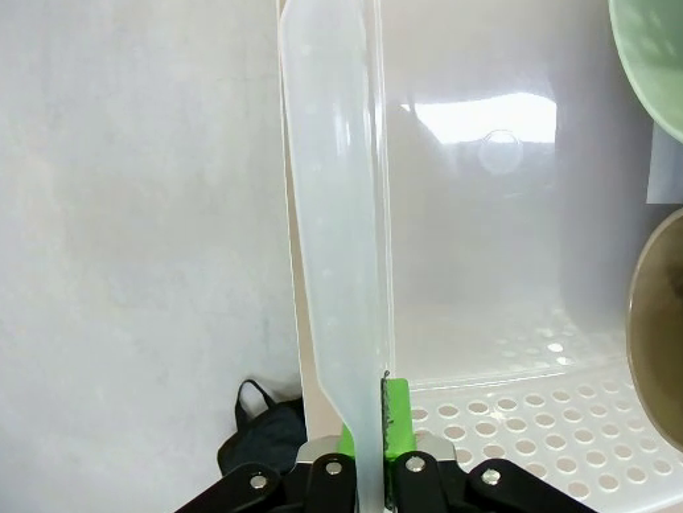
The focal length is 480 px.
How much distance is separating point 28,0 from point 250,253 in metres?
0.952

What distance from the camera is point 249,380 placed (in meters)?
1.310

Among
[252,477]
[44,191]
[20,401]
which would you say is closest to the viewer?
[252,477]

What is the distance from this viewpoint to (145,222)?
116.5 centimetres

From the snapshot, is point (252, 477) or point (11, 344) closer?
point (252, 477)

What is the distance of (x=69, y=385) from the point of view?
142.5 centimetres

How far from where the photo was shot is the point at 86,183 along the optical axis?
1.143 meters

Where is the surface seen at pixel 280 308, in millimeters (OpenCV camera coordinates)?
(-157, 133, 1217)

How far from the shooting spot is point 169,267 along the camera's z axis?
1.206 m

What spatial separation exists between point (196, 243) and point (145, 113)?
1.151 feet

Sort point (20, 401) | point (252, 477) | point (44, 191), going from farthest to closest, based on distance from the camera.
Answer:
1. point (20, 401)
2. point (44, 191)
3. point (252, 477)

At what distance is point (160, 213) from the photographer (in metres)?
1.153

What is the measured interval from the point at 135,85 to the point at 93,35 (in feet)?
0.620

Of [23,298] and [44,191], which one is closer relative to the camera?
[44,191]

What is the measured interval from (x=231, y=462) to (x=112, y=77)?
3.479 feet

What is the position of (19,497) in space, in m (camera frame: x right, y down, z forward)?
(-1.669, 1.210, 1.822)

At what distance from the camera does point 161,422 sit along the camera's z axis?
4.690 ft

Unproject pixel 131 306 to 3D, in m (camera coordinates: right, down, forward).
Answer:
(-0.599, 0.137, 1.268)

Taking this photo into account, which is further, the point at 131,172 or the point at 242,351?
the point at 242,351

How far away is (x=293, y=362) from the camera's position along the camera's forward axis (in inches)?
50.24

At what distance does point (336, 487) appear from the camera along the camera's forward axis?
9.5 cm

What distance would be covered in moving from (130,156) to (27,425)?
1268mm

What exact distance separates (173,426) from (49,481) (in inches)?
36.90
